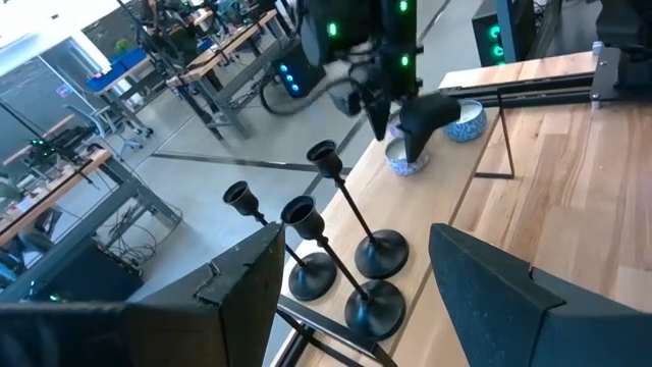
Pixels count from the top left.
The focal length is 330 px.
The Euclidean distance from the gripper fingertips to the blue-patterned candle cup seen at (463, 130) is 417 millimetres.
